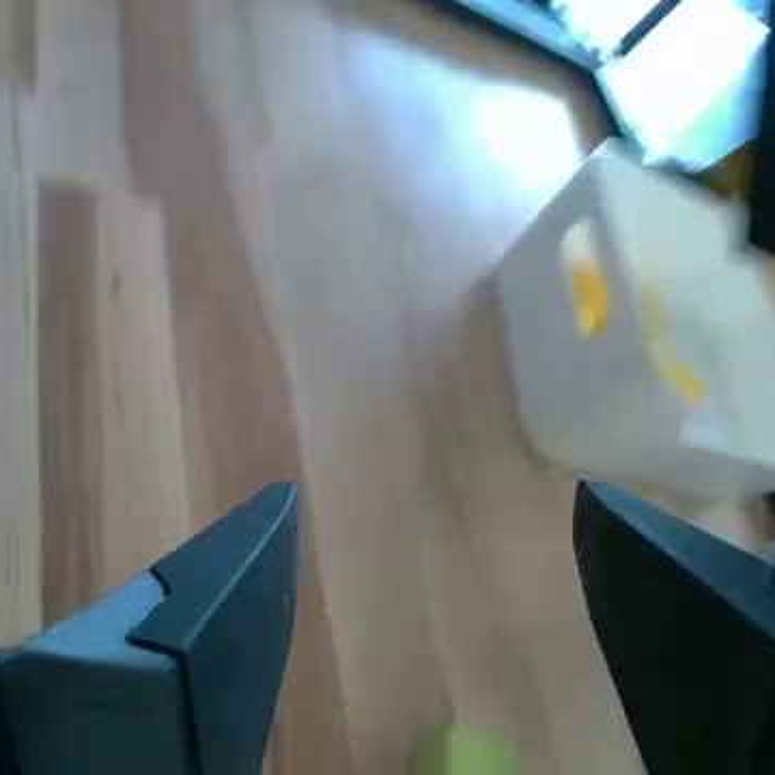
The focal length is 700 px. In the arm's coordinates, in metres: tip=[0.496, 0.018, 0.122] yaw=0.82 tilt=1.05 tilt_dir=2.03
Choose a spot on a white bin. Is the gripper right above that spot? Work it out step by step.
White bin: pixel (702, 323)
Going straight down, the gripper lands at: (191, 663)
Error right in the image ≈ 0.317 m
Error up in the image ≈ 0.255 m
Image right, in the arm's axes = (cos(yaw), sin(yaw)) = (cos(0.82), sin(0.82)) = (0.682, 0.731)
Image up, in the arm's axes = (-sin(yaw), cos(yaw)) = (-0.731, 0.682)
Move = error right · image right + error up · image up = 0.317 · (0.682, 0.731) + 0.255 · (-0.731, 0.682) = (0.030, 0.406) m
Target = tip + move = (0.496, 0.018) + (0.030, 0.406) = (0.526, 0.424) m
Distance to move = √(0.030² + 0.406²) = 0.407 m
Lined up (within 0.02 m)? 0.407 ≥ 0.02, so no
